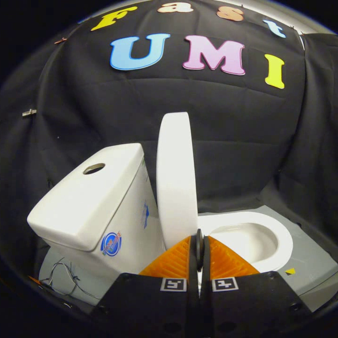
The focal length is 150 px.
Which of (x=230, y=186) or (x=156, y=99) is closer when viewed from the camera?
(x=156, y=99)

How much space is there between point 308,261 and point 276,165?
0.91m

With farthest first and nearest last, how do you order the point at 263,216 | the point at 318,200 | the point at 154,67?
the point at 318,200
the point at 154,67
the point at 263,216

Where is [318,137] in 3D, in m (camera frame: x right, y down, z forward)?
(1.074, -0.295, 0.707)

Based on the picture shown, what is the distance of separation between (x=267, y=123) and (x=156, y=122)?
2.378 feet

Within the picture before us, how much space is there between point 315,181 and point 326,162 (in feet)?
0.63

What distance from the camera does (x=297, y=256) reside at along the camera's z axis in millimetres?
529

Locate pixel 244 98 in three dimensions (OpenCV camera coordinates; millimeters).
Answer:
(425, -500, 754)

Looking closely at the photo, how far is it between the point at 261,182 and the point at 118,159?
1.17 meters

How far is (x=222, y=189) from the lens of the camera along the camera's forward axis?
1077mm

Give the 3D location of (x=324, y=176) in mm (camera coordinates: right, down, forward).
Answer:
(1109, 45, 683)

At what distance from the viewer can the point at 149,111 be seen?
2.492 ft

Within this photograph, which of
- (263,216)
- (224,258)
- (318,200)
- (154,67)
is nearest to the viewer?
(224,258)

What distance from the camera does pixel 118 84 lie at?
0.67 m

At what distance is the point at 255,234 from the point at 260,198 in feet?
2.77

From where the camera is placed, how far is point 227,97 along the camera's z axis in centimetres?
74.9

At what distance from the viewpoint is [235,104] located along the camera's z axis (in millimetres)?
768

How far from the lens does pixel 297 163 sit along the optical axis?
36.10 inches

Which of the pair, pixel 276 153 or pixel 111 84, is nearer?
pixel 111 84

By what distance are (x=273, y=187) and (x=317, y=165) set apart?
0.49m

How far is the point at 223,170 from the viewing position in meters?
0.99

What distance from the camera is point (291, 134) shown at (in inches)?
35.55

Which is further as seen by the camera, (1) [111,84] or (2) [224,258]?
(1) [111,84]
